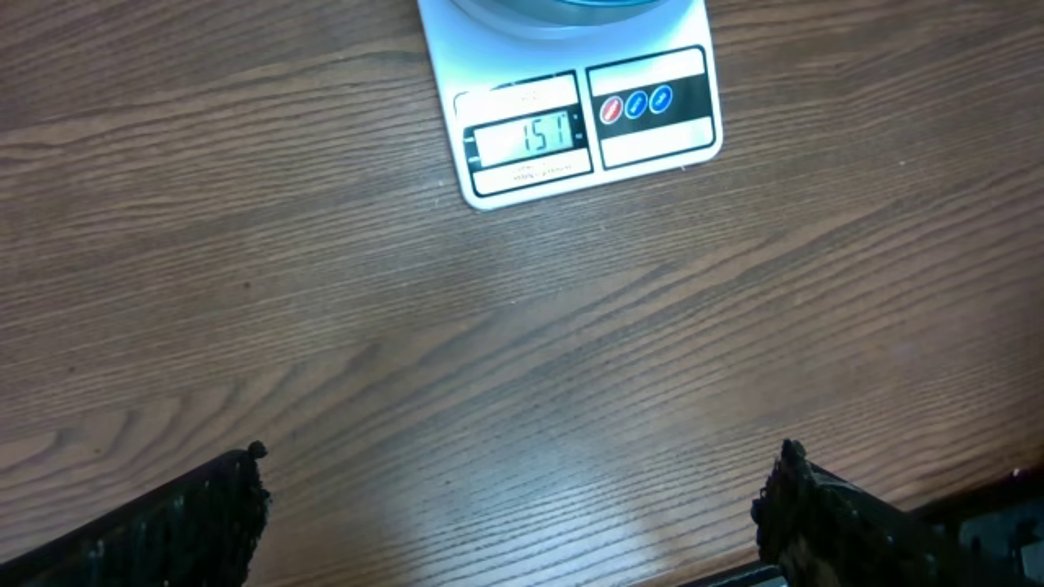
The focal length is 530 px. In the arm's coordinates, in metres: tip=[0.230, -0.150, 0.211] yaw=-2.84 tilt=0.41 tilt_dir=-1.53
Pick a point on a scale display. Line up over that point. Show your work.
Scale display: pixel (539, 136)
Where the gripper would land: (480, 328)
Error right in the image ≈ 0.031 m
Error up in the image ≈ 0.109 m
Image right, in the arm's axes = (cos(yaw), sin(yaw)) = (cos(-2.84), sin(-2.84)) = (-0.955, -0.297)
Image up, in the arm's axes = (-sin(yaw), cos(yaw)) = (0.297, -0.955)
Move = error right × image right + error up × image up = 0.031 × (-0.955, -0.297) + 0.109 × (0.297, -0.955) = (0.003, -0.113) m
Target = tip + move = (0.230, -0.150) + (0.003, -0.113) = (0.233, -0.263) m
Distance to move = √(0.003² + (-0.113)²) = 0.113 m
Lined up to begin with (within 0.02 m)? 0.113 ≥ 0.02, so no
